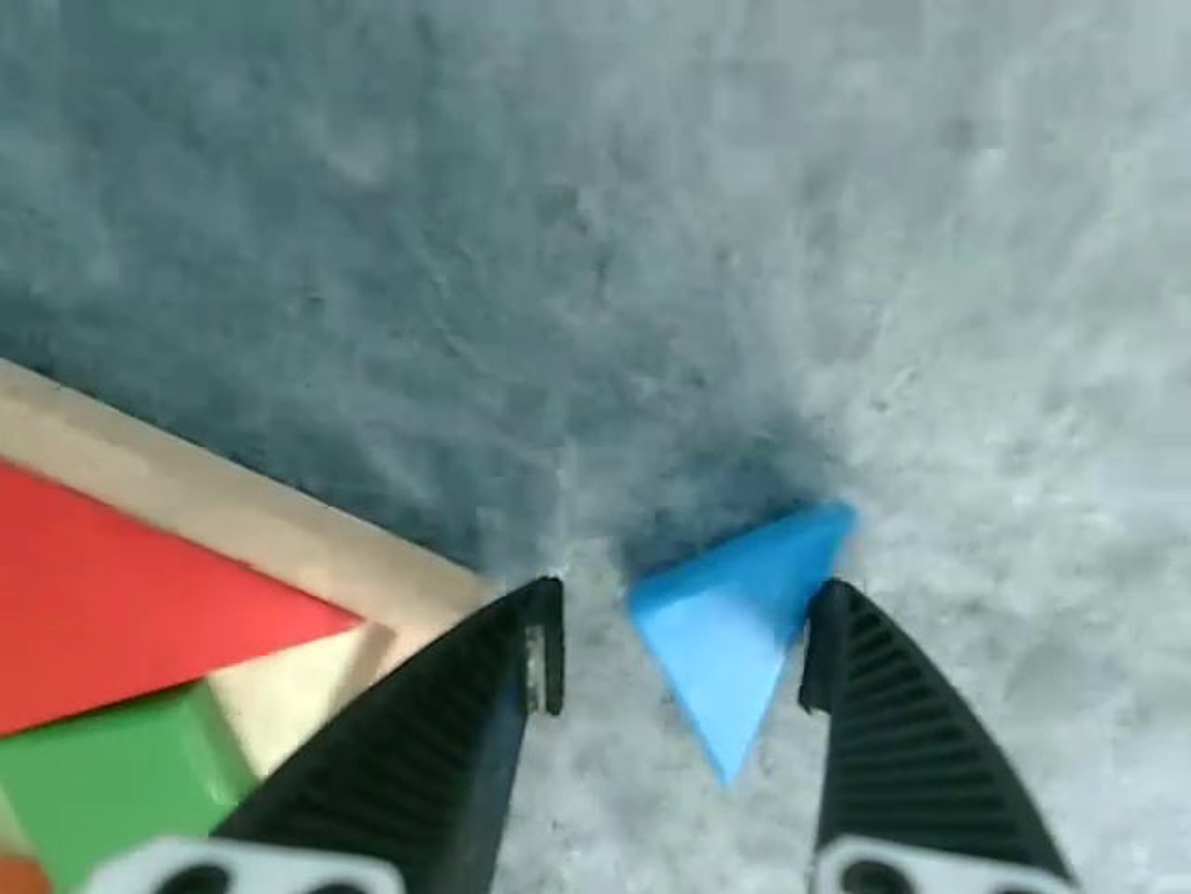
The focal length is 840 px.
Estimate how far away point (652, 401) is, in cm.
11.9
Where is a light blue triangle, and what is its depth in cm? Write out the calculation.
Location: (730, 621)
Endpoints: (647, 578), (792, 646)
Apparent size = sqrt((792 - 647)^2 + (646 - 578)^2) = 160 px
Physical size ≈ 2.2 cm
Depth = focal length * physical size / apparent size = 840 * 2.2 / 160 = 11.6 cm
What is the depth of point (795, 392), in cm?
11.8
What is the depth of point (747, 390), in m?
0.12
